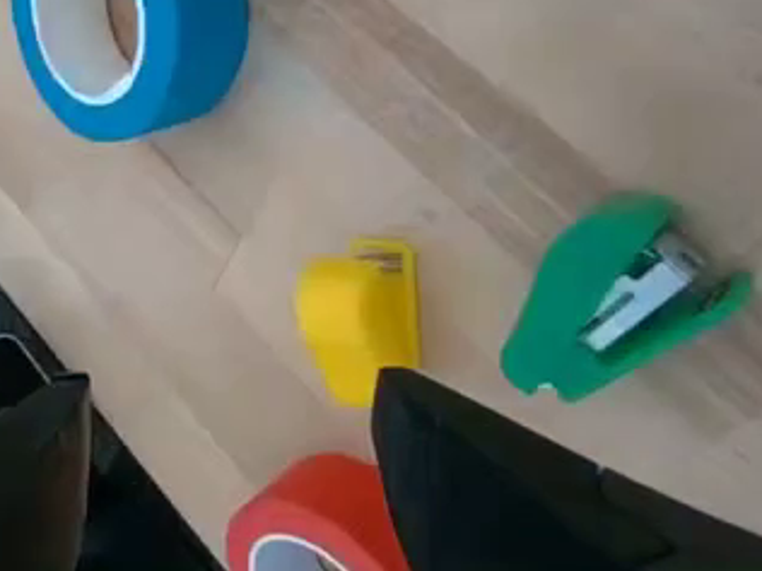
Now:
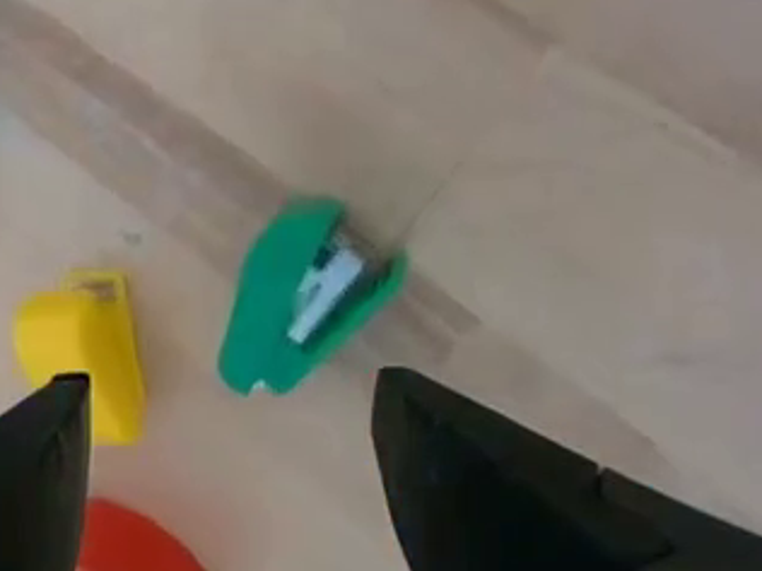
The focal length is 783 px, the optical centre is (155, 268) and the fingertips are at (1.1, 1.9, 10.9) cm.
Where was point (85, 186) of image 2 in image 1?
[384, 156]
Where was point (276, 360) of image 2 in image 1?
[568, 364]
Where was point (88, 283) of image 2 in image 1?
[374, 252]
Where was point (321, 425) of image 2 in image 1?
[614, 439]
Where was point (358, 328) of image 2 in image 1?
[676, 347]
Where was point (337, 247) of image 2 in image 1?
[661, 256]
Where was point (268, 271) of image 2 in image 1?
[573, 269]
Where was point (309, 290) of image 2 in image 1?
[619, 297]
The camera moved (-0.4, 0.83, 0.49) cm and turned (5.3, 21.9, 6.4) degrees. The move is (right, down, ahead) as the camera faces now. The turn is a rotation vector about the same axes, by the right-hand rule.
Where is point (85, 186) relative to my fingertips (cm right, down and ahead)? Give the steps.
Match in image 1: (384, 156)
Lens distortion: small
With the camera's turn undone = (384, 156) rotated by (-5.3, -21.9, -6.4) degrees = (69, 225)
Disparity in y = 225 - 186 = 39 px
Pixels from centre = 225 - 268 = -43 px
Depth = (focal length · move down - pixels from centre · move ahead) / disparity = (783 · 0.83 - (-43) · 0.49) / 39 = (649.89 - (-21.07)) / 39 = 670.96 / 39 = 17.2 cm
Right of the camera = (x - centre x) · depth / focal length = (85 - 155) · 17.2 / 783 = -1.5 cm
Down from the camera = (y - centre y) · depth / focal length = (186 - 268) · 17.2 / 783 = -1.8 cm
From the fingertips = (right, down, depth) - fingertips = (-1.5, -1.8, 17.2) - (1.1, 1.9, 10.9) = (-2.6, -3.7, 6.3) cm
Between the fingers? no
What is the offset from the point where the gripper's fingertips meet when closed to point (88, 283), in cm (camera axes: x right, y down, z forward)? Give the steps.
Match in image 1: (374, 252)
Lens distortion: small
With the camera's turn undone = (374, 252) rotated by (-5.3, -21.9, -6.4) degrees = (70, 318)
Disparity in y = 318 - 283 = 35 px
Pixels from centre = 318 - 268 = 50 px
Depth = (focal length · move down - pixels from centre · move ahead) / disparity = (783 · 0.83 - 50 · 0.49) / 35 = (649.89 - 24.5) / 35 = 625.39 / 35 = 17.9 cm
Right of the camera = (x - centre x) · depth / focal length = (88 - 155) · 17.9 / 783 = -1.5 cm
Down from the camera = (y - centre y) · depth / focal length = (283 - 268) · 17.9 / 783 = 0.3 cm
From the fingertips = (right, down, depth) - fingertips = (-1.5, 0.3, 17.9) - (1.1, 1.9, 10.9) = (-2.6, -1.6, 7.0) cm
Between the fingers? no
